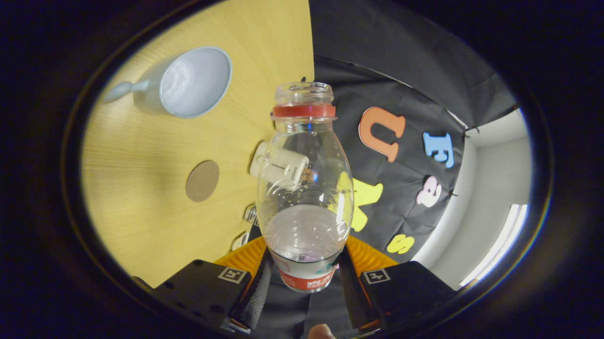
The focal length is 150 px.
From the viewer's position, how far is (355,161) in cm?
83.2

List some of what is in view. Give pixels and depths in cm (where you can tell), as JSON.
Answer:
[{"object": "round brown coaster", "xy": [203, 181], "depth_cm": 30.9}, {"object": "light blue cup", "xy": [191, 82]}, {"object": "wooden table", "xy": [142, 197]}, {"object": "clear plastic bottle", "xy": [304, 188]}, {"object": "light strip", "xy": [496, 249]}]

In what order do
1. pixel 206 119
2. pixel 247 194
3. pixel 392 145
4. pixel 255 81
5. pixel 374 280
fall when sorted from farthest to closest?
pixel 392 145, pixel 247 194, pixel 255 81, pixel 206 119, pixel 374 280

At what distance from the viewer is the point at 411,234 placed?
3.106 ft

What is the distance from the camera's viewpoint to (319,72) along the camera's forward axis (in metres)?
0.754

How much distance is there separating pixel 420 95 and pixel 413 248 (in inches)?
56.47

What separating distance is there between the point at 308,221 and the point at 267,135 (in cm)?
53.8

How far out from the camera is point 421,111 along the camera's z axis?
79.1 centimetres

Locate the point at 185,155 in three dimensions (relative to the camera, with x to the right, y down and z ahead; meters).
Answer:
(-0.232, -0.044, 0.228)

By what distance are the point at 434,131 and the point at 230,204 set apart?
139.6cm

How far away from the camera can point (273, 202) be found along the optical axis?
83 millimetres

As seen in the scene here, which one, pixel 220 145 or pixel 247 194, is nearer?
pixel 220 145

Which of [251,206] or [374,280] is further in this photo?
[251,206]

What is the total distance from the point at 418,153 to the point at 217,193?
1.156 meters

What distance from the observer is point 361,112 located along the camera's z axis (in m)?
0.793

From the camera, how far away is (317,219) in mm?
81

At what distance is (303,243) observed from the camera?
0.085 metres

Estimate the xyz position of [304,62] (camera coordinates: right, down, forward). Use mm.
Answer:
(-11, -564, 499)
